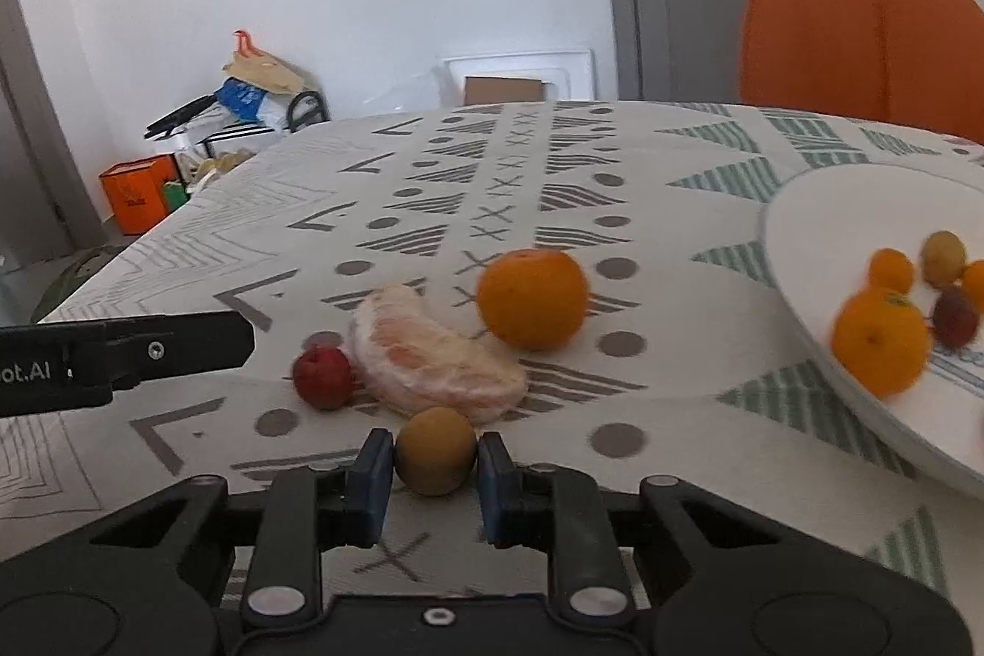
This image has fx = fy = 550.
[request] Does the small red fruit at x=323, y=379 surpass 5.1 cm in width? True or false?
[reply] False
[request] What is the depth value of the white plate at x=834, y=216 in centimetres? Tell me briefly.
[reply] Relative to the camera, the white plate at x=834, y=216 sits at a depth of 19.7 cm.
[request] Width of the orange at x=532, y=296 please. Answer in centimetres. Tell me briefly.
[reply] To fit around the orange at x=532, y=296, the fingers should spread 4.1 cm.
